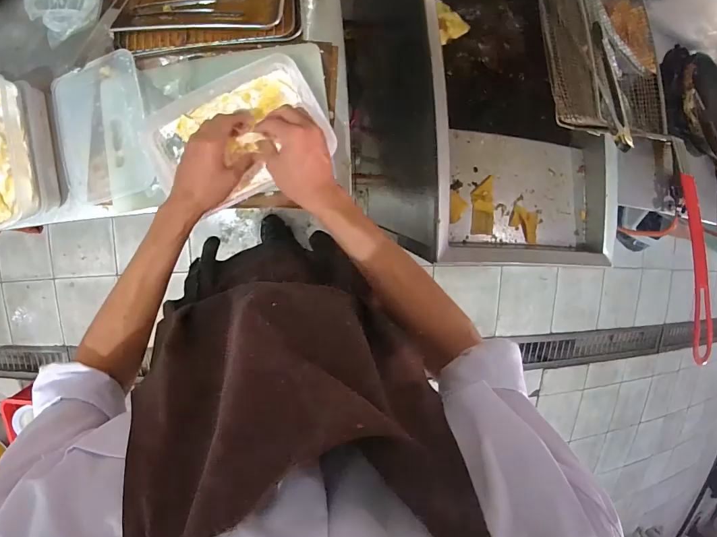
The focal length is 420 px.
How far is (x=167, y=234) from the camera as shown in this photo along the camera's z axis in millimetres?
436

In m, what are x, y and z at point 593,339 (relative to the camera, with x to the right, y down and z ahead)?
(1.198, 0.311, 1.814)

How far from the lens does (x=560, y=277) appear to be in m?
1.719

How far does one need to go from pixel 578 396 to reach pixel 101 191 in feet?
6.886

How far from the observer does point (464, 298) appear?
1.661 metres

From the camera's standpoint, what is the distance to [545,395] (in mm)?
1797

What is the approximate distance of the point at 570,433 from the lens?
1.804m

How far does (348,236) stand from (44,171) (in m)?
0.491

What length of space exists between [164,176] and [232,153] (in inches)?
5.95

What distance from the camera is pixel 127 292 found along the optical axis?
40.5cm

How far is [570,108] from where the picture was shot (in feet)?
1.862

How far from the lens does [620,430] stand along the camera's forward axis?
189.1 cm

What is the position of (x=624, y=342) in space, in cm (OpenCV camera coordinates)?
(151.8, 35.7, 195.2)

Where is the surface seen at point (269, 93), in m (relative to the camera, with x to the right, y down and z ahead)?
(-0.121, -0.263, 0.569)

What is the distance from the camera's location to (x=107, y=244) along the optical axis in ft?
4.490
